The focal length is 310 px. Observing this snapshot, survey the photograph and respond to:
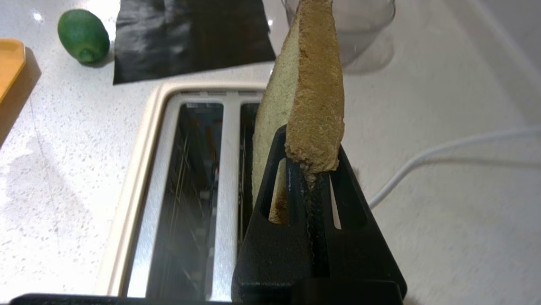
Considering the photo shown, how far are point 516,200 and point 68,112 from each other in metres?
0.588

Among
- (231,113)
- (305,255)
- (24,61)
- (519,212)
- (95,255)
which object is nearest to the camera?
(305,255)

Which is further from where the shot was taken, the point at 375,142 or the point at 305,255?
the point at 375,142

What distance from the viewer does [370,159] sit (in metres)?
0.394

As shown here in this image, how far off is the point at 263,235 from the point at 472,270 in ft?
1.114

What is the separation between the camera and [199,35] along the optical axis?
518mm

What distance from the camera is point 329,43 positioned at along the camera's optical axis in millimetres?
126

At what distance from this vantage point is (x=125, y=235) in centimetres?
15.9

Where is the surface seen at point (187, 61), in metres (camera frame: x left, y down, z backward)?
(0.130, -0.143, -0.480)

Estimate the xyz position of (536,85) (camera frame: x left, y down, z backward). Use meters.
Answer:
(-0.390, -0.098, -0.438)

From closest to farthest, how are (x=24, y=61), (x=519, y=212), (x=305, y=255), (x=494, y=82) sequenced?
(x=305, y=255), (x=519, y=212), (x=24, y=61), (x=494, y=82)

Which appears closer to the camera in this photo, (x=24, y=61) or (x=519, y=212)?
(x=519, y=212)

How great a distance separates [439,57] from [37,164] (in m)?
0.616

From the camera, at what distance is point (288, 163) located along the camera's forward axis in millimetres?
97

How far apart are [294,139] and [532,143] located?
489mm

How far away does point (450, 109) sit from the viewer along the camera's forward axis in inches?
17.77

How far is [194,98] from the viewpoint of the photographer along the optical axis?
21.7 cm

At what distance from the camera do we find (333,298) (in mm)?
64

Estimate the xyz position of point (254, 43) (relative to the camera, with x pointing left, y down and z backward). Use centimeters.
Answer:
(2.6, -18.4, -51.4)

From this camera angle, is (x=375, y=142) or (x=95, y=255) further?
(x=375, y=142)

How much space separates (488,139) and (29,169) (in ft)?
1.947

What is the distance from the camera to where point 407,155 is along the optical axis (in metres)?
0.401

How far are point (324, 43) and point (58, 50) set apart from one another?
0.515 metres
